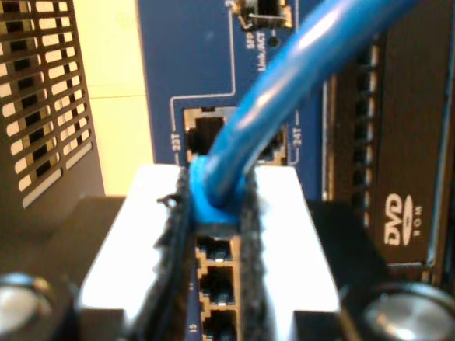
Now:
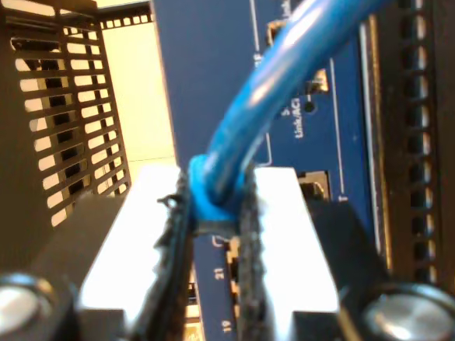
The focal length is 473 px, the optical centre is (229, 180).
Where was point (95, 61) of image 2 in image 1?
[60, 3]
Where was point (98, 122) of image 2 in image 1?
[61, 67]
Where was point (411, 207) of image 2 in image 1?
[354, 140]
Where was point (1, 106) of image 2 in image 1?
out of view
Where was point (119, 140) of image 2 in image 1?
[82, 86]
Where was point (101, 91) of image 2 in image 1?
[65, 34]
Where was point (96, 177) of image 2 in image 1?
[59, 124]
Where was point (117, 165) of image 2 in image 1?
[80, 112]
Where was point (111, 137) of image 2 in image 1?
[74, 83]
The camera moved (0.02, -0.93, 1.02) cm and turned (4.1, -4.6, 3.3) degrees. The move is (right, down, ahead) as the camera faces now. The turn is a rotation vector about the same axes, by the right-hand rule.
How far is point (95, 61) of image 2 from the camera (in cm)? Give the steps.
Match in image 1: (60, 3)
Lens distortion: small
Corrected for the turn = (60, 3) rotated by (-4.1, 4.6, -3.3) degrees = (97, 53)
Parallax in y = 53 − 61 = -8 px, too small to triangulate
Depth ≈ 48.4 cm
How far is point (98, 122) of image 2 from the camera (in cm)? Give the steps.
Match in image 1: (61, 67)
Lens distortion: small
Corrected for the turn = (61, 67) rotated by (-4.1, 4.6, -3.3) degrees = (100, 113)
Parallax in y = 113 − 122 = -9 px, too small to triangulate
Depth ≈ 46.7 cm
